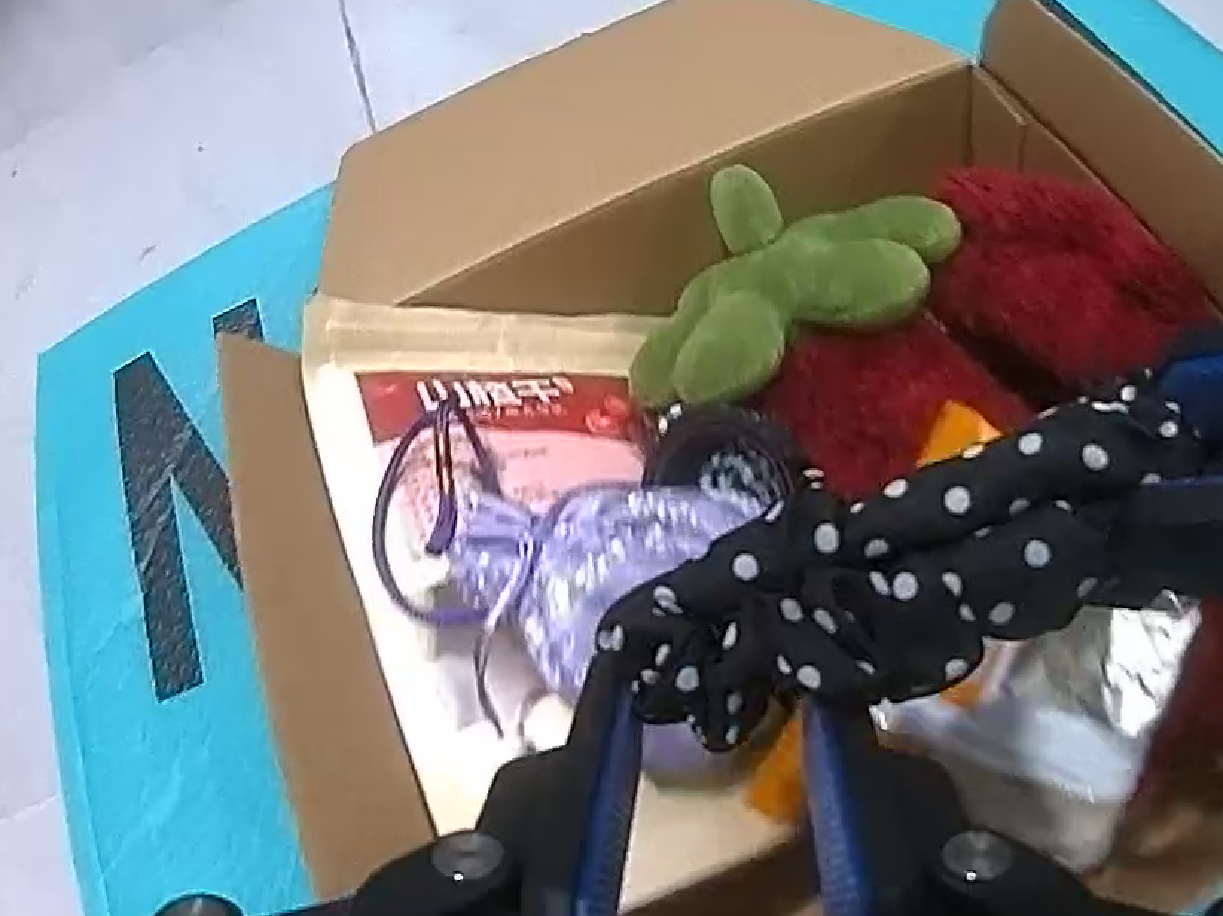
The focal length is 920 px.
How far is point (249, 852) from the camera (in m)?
0.276
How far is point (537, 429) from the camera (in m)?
0.259
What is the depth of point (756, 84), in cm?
31.3
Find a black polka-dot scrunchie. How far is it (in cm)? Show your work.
Location: (869, 601)
Edges: (628, 671), (1119, 505)
Apparent size = √((1119 - 628)² + (671 - 505)²) = 518 px
True size ≈ 6.2 cm
Distance = focal length × true size / apparent size = 920 × 6.2 / 518 = 11.0 cm
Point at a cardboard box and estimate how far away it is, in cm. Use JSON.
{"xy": [555, 192], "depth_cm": 28.6}
